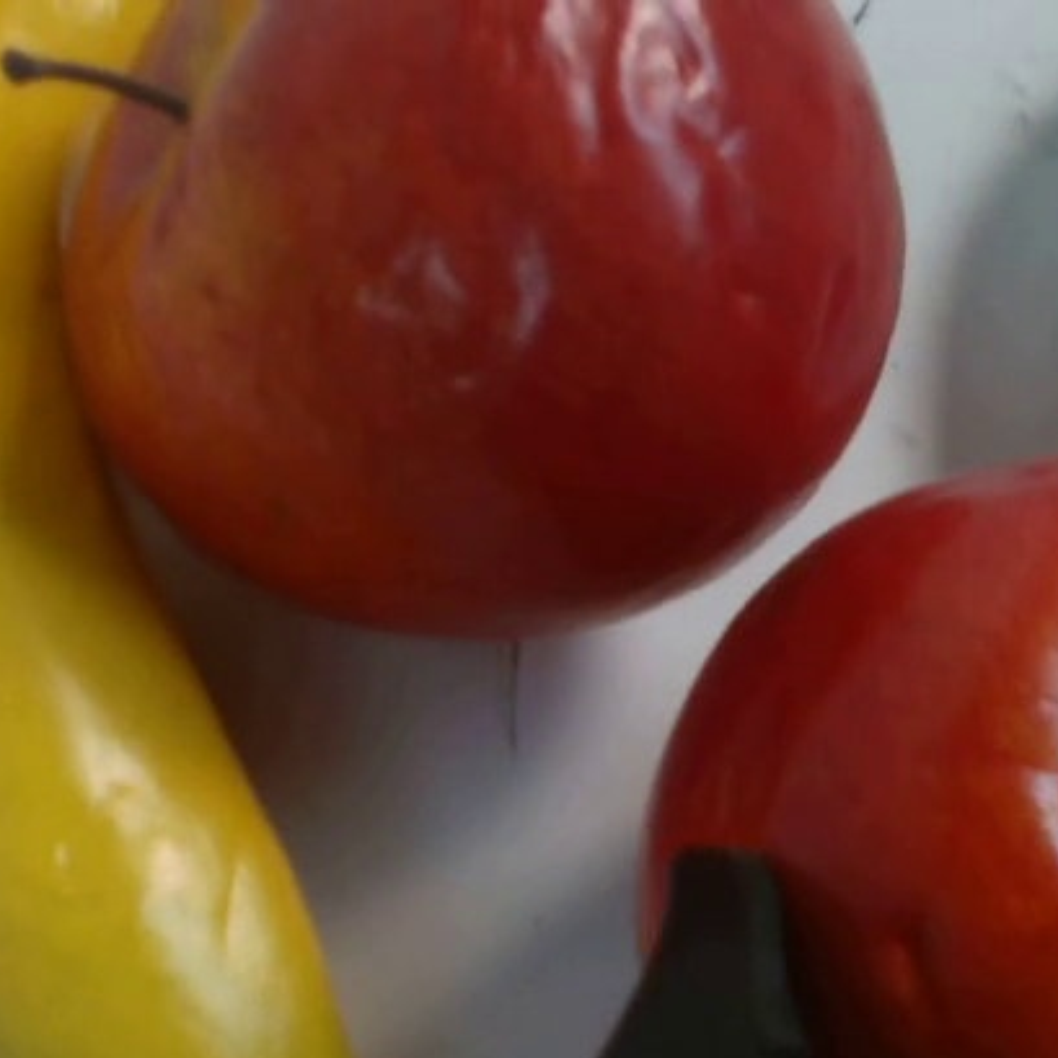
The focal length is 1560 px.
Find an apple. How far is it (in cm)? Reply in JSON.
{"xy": [479, 311], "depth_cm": 12.2}
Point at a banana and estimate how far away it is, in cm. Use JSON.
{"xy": [60, 854], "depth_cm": 13.6}
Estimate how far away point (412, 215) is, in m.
0.12
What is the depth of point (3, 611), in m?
0.14
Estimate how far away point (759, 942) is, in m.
0.10
